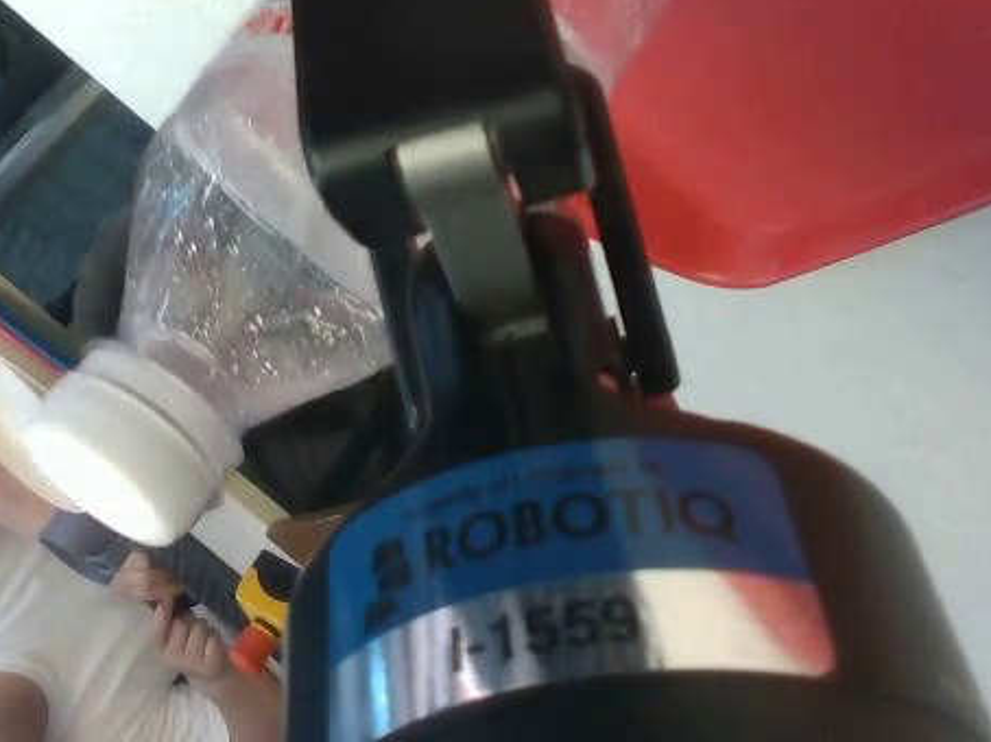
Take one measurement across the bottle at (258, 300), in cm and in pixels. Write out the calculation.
Actual span ≈ 5.2 cm
Edge pixels: (134, 206), (360, 378)
Span in the image = √((360 − 134)² + (378 − 206)²) = 284 px
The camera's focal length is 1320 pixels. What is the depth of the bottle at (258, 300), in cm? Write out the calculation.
Depth = focal length × actual span ÷ span in the image = 1320 × 5.2 ÷ 284 = 24.2 cm
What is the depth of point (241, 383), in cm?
22.9
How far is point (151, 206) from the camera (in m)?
0.239
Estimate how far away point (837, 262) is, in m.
0.433
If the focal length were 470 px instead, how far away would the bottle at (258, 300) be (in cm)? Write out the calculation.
Depth = focal length × actual span ÷ span in the image = 470 × 5.2 ÷ 284 = 8.6 cm
